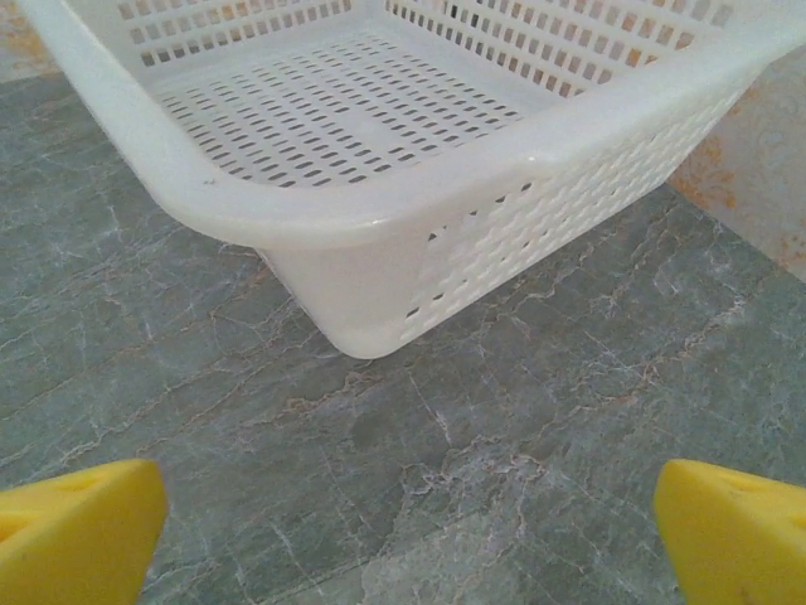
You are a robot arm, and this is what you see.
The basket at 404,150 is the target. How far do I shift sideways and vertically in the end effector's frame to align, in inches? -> Move the gripper 0.1 in left and 1.1 in up.
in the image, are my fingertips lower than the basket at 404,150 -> Yes.
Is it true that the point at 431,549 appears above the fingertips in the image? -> No.
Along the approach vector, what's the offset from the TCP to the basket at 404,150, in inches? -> 8.3 in in the pointing direction.
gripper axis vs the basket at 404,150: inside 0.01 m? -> No
